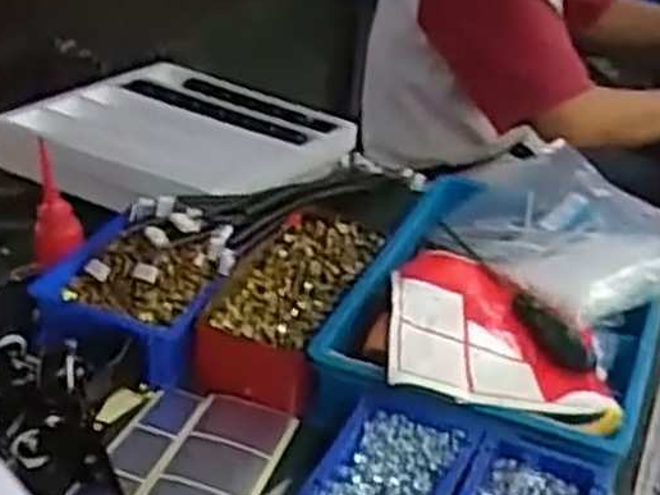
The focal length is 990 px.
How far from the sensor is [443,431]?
0.788 metres

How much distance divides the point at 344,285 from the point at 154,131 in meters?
0.364

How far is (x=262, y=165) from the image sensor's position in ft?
3.852

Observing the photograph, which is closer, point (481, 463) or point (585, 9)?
point (481, 463)

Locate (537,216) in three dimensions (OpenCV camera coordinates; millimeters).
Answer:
(217, -32, 1025)

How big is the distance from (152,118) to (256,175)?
150 millimetres

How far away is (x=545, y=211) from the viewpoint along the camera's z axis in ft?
3.390

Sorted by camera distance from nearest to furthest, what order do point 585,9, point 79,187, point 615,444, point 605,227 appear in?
1. point 615,444
2. point 605,227
3. point 79,187
4. point 585,9

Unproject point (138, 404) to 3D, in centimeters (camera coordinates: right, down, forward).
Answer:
(-17.0, 14.1, 89.4)

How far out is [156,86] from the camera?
51.49 inches

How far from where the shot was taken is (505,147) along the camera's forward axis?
1.364 metres

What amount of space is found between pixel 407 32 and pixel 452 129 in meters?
0.153

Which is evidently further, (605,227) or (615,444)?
(605,227)

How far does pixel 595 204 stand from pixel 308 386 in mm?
359

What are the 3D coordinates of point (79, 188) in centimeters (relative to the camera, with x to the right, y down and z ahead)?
(-26.9, -6.3, 110.4)

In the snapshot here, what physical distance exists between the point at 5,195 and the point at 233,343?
1.516m

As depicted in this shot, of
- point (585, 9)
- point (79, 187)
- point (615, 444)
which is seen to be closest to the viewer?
point (615, 444)

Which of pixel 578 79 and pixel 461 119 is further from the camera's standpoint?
pixel 461 119

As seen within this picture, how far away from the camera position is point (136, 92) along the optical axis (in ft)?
4.165

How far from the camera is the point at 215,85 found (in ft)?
4.215

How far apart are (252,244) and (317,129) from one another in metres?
0.248

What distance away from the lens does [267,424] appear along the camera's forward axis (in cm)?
88.8

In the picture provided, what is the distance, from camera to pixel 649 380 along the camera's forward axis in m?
0.873
